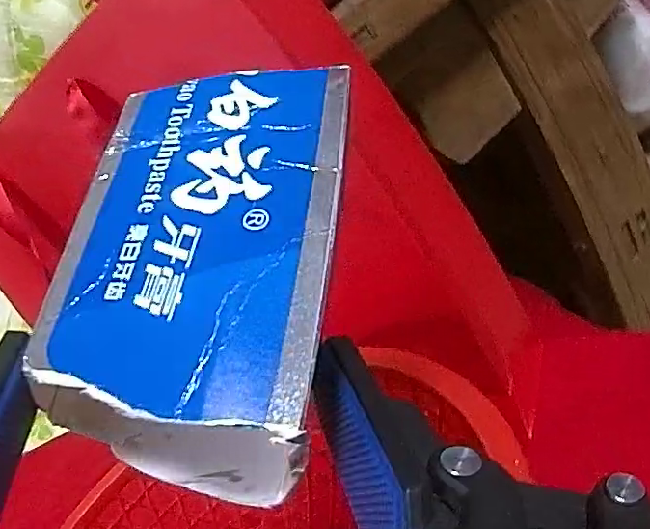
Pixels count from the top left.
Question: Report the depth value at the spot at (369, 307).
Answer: 319 millimeters

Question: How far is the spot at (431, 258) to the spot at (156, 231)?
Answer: 199 millimeters

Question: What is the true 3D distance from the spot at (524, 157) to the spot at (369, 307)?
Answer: 280 millimeters

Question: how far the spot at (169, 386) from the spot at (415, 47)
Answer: 387 millimeters

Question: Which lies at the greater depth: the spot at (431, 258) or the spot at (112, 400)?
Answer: The spot at (431, 258)

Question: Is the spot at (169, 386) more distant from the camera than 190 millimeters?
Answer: No

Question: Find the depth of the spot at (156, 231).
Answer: 113 millimeters

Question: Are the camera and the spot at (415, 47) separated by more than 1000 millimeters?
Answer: No

